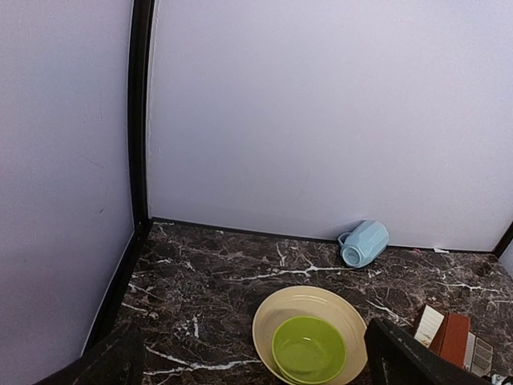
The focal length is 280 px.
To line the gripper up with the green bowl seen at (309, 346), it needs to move 8.9 centimeters right.
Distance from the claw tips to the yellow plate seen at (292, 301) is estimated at 39.4 centimeters.
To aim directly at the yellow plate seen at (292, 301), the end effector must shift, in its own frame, down.
